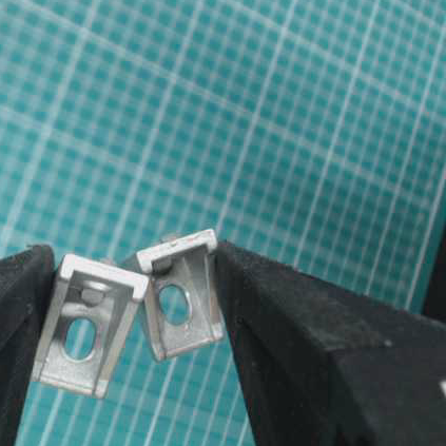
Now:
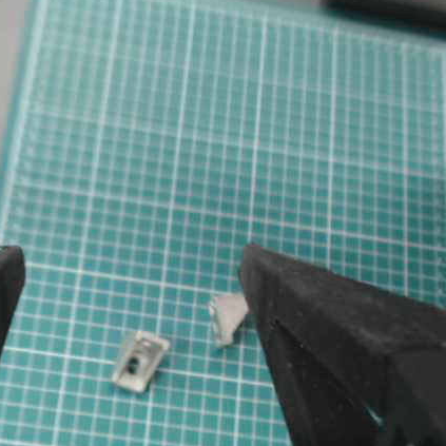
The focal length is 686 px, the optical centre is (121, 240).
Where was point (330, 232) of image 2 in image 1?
[330, 158]
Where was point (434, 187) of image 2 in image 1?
[442, 136]
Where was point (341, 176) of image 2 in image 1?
[358, 96]
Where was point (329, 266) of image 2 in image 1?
[318, 195]
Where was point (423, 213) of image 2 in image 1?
[423, 162]
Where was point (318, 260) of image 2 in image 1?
[309, 186]
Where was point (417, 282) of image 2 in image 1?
[394, 236]
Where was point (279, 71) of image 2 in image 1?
out of view
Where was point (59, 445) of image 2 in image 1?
out of view
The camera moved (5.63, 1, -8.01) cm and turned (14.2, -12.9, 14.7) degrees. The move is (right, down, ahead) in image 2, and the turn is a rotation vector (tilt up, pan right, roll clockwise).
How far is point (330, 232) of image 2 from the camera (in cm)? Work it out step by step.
In image 1: (330, 158)
Lens distortion: small
With the camera's turn undone = (330, 158) rotated by (-14.2, 12.9, -14.7) degrees = (502, 252)
Disparity in x = 502 - 330 = 172 px
Pixels from centre = 502 - 121 = 381 px
Depth = (focal length · move right - pixels from centre · move ahead) / disparity = (686 · 5.63 - 381 · (-8.01)) / 172 = (3862.18 - (-3051.81)) / 172 = 6913.99 / 172 = 40.2 cm
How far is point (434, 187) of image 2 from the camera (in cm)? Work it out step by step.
In image 1: (442, 136)
Lens distortion: small
With the camera's turn undone = (442, 136) rotated by (-14.2, 12.9, -14.7) degrees = (623, 195)
Disparity in x = 623 - 434 = 189 px
Pixels from centre = 623 - 121 = 502 px
Depth = (focal length · move right - pixels from centre · move ahead) / disparity = (686 · 5.63 - 502 · (-8.01)) / 189 = (3862.18 - (-4021.02)) / 189 = 7883.2 / 189 = 41.7 cm
